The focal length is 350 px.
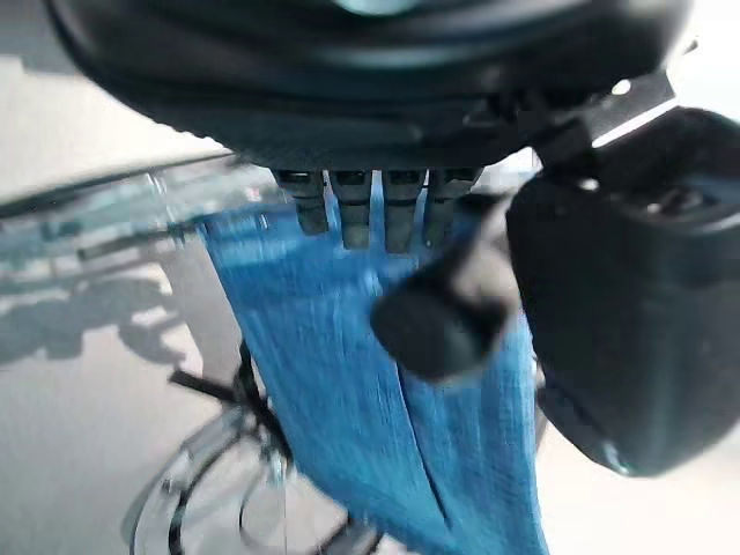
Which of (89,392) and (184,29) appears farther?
(89,392)

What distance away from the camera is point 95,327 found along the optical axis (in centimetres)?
55.6

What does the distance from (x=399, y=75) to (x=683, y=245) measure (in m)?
0.047

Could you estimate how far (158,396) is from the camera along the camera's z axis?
0.624m

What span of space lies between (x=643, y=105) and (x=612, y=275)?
0.027m

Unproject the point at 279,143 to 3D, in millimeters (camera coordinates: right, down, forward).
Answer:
(-21, -29, 69)

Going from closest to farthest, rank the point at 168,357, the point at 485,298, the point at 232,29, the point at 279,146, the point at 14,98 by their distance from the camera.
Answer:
1. the point at 232,29
2. the point at 279,146
3. the point at 485,298
4. the point at 14,98
5. the point at 168,357

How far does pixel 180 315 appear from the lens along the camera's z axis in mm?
650

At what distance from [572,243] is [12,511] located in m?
0.765

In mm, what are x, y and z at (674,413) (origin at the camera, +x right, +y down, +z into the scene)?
(52, 22, 63)

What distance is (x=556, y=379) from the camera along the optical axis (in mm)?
82

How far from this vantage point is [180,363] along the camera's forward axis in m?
0.650

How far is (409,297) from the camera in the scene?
120mm

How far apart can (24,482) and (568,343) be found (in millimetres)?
744

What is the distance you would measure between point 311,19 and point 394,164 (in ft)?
0.123

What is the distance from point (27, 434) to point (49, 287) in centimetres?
21.1

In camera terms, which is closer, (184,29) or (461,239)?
(184,29)

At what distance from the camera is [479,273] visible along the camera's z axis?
12.1 centimetres

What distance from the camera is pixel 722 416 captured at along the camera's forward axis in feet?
0.204

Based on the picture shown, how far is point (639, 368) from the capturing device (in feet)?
0.204

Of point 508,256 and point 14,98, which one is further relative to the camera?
point 14,98

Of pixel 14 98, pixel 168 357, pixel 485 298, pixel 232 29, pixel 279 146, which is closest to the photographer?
pixel 232 29

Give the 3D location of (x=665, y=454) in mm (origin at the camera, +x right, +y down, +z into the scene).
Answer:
(54, 32, 68)
